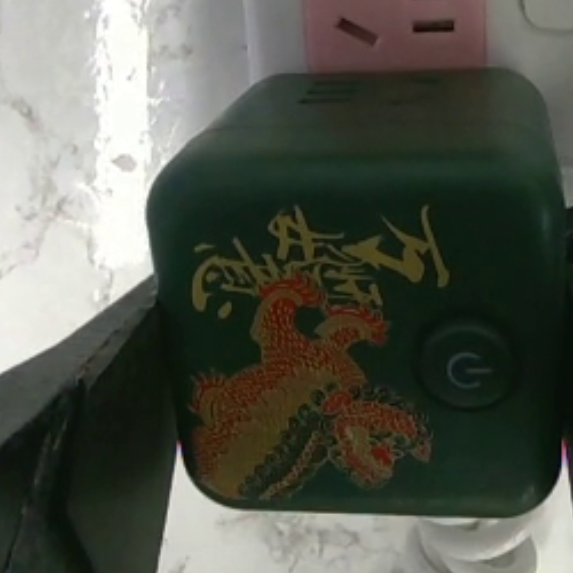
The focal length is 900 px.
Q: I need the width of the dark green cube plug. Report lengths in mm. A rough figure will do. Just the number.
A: 53
